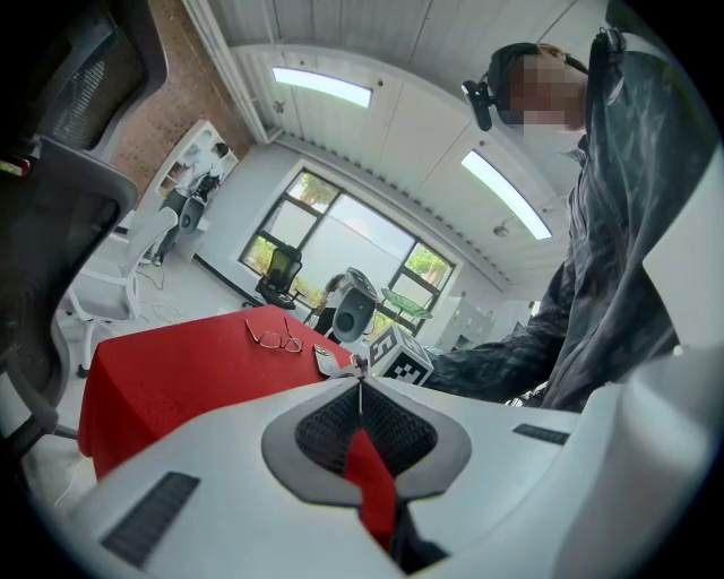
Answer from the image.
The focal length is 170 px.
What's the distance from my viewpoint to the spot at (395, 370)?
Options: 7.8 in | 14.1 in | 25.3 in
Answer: 7.8 in
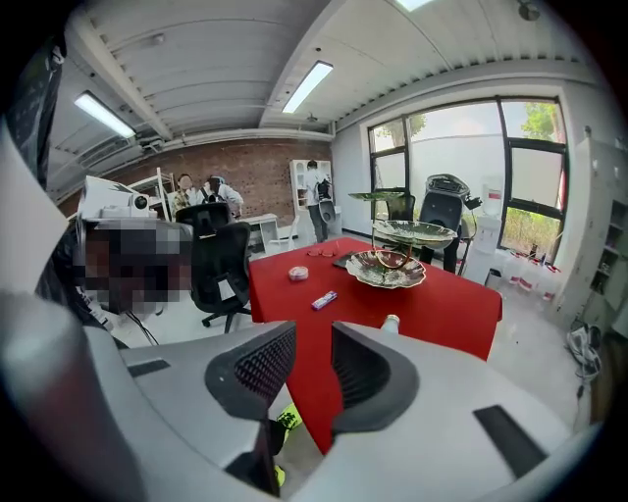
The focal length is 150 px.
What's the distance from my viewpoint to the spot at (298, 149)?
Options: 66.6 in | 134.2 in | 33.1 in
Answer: 134.2 in
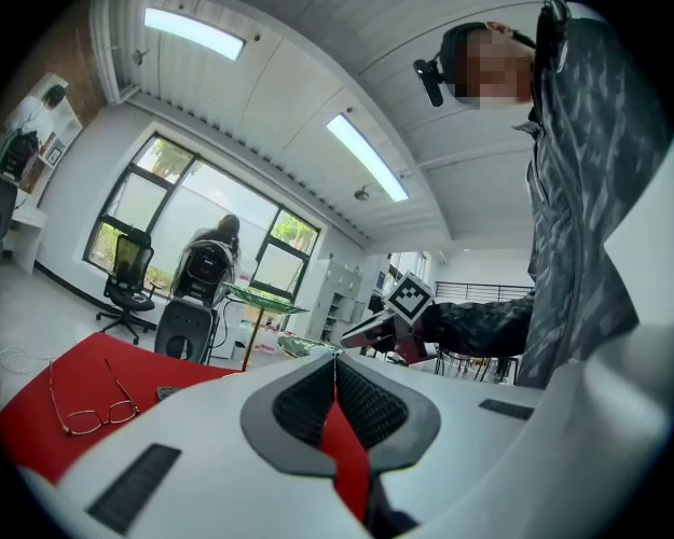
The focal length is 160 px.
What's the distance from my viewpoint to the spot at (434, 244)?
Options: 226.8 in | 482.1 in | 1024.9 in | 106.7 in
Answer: 106.7 in
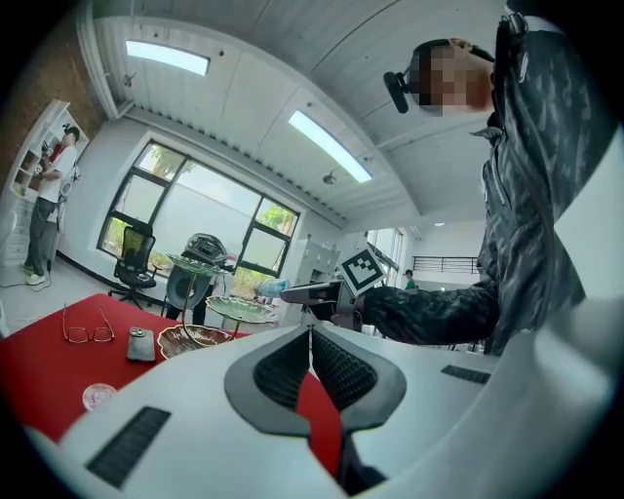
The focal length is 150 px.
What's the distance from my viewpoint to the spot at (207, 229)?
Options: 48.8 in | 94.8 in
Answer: 94.8 in
